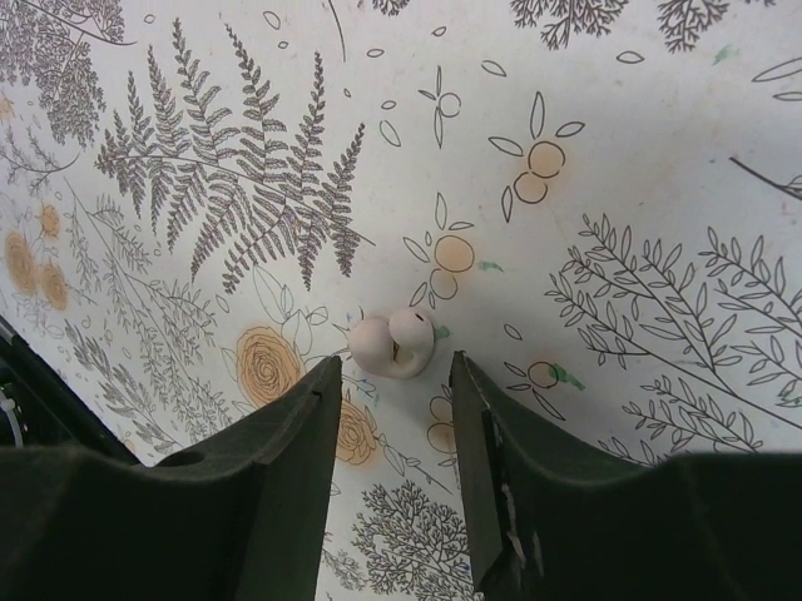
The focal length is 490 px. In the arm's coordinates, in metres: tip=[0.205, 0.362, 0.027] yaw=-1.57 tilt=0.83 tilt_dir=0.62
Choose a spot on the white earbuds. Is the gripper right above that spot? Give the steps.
White earbuds: at (392, 339)
Going straight down, the gripper lands at: (414, 359)
Offset right in the image: about -0.008 m
Offset up in the image: about 0.005 m
Image right, in the arm's axes = (cos(yaw), sin(yaw)) = (cos(-1.57), sin(-1.57)) = (0.001, -1.000)
Image up, in the arm's axes = (-sin(yaw), cos(yaw)) = (1.000, 0.001)
Move = offset right * image right + offset up * image up = -0.008 * (0.001, -1.000) + 0.005 * (1.000, 0.001) = (0.005, 0.008) m
Target = tip + move = (0.205, 0.362) + (0.005, 0.008) = (0.210, 0.370) m
Length of the move = sqrt(0.005^2 + 0.008^2) = 0.009 m
Lined up (within 0.02 m)? 0.009 < 0.02, so yes
